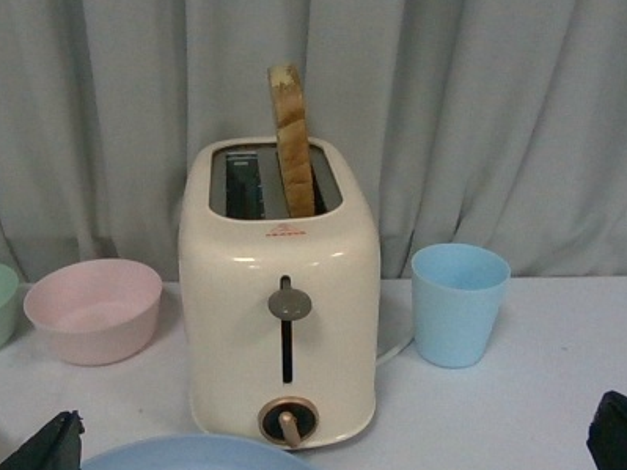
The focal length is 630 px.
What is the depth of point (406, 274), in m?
0.622
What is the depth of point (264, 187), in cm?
44.8
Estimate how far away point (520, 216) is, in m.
0.584
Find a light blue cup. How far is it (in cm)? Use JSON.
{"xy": [445, 338], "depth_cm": 49.5}
